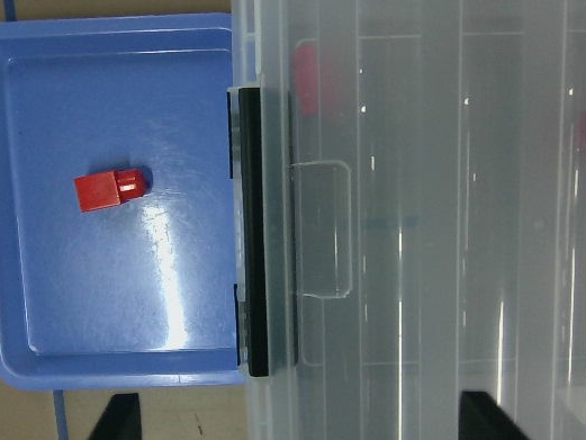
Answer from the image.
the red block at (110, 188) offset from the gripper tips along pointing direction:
303 mm.
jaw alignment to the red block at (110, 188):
Left: 146 mm / up: 45 mm.
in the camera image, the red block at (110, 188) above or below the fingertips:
Above.
